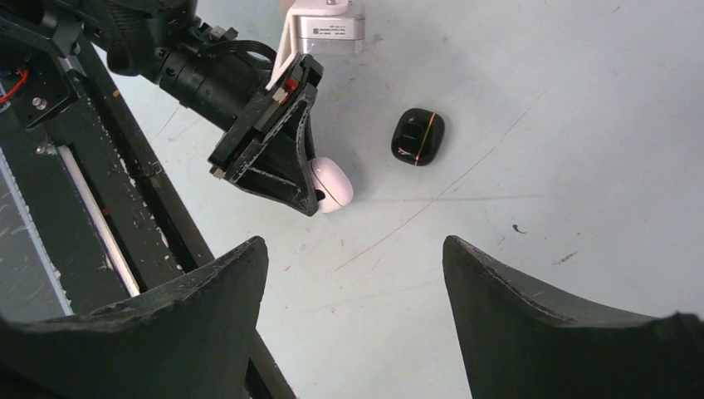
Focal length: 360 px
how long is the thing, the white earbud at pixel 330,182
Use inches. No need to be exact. 2 inches.
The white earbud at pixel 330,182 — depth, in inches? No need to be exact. 12 inches.
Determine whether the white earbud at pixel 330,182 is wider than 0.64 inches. Yep.
